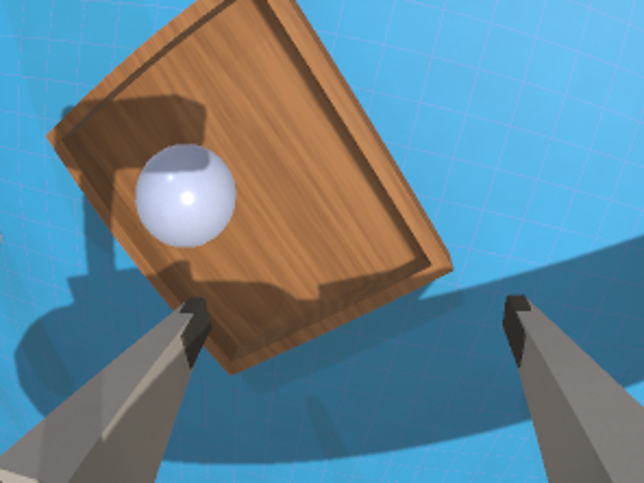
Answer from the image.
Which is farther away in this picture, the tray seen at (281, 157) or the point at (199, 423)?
The point at (199, 423).
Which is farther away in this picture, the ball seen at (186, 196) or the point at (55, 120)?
The point at (55, 120).
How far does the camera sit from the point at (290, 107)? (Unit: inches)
7.2 inches.
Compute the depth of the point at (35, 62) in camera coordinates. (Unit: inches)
7.4 inches.
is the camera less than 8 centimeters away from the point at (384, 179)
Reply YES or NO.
NO.
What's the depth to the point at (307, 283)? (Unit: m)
0.216 meters.
